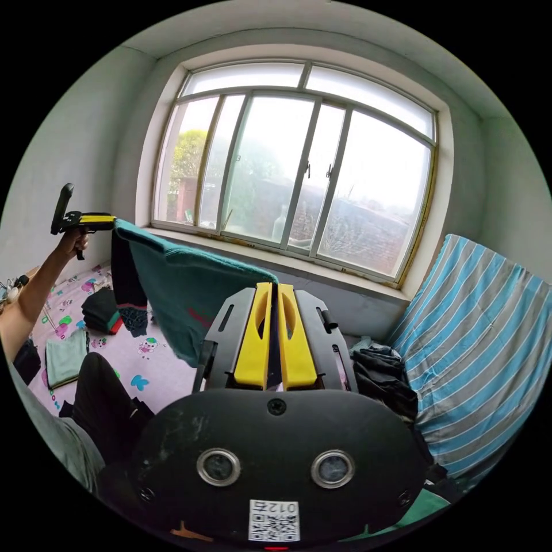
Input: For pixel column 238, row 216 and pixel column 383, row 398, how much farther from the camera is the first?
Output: 779 millimetres farther.
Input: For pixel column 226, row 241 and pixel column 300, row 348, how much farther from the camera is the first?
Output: 1369 millimetres farther.
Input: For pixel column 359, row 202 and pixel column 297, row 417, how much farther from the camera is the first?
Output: 1112 millimetres farther.
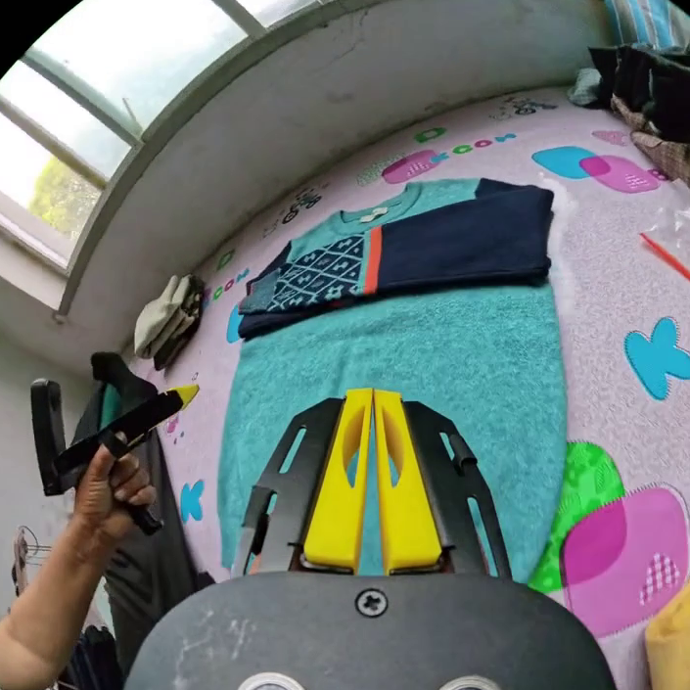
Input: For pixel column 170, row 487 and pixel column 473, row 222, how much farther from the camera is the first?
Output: 136 millimetres farther.
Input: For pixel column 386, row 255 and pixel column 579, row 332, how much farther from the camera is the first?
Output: 203 millimetres farther.
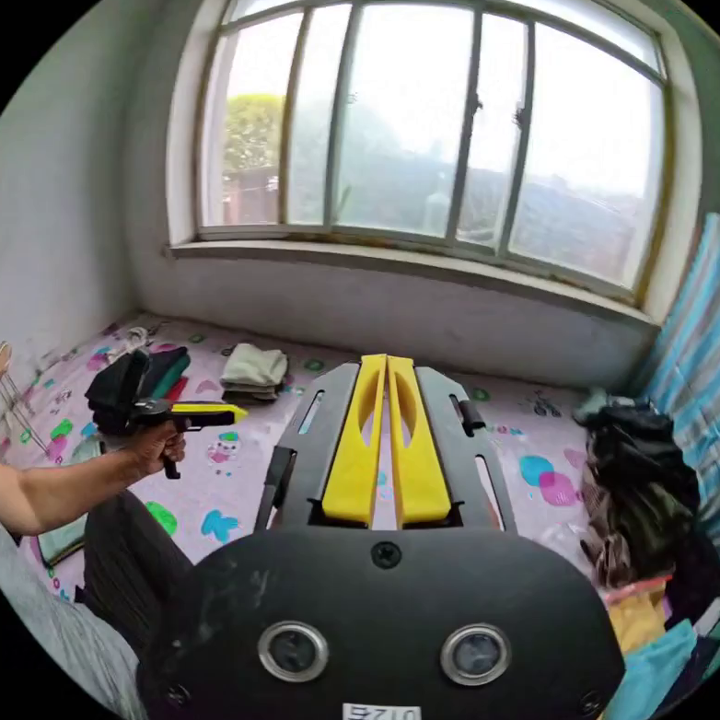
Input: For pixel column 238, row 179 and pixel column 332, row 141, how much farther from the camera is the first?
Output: 262 millimetres farther.
